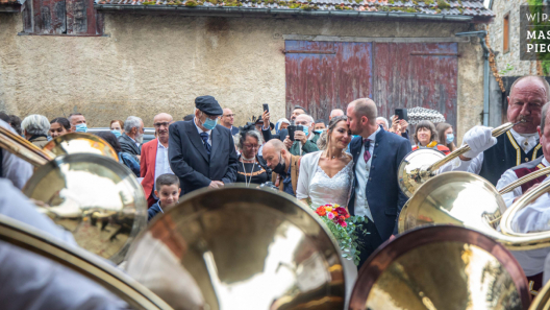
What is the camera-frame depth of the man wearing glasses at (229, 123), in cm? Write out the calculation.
Edge pixels: (225, 107), (233, 135)
Physical size across the view ≈ 31.2 cm
Size in pixels = √((233 - 225)² + (135 - 107)²) = 29 px
Focal length ≈ 580 px
Depth = focal length · physical size / size in pixels = 580 · 31.2 / 29 = 624.0 cm
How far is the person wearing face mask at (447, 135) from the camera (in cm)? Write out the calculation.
Edge pixels: (445, 122), (450, 151)
Physical size across the view ≈ 33.9 cm
Size in pixels = √((450 - 445)² + (151 - 122)²) = 29 px
Depth = focal length · physical size / size in pixels = 580 · 33.9 / 29 = 678.0 cm
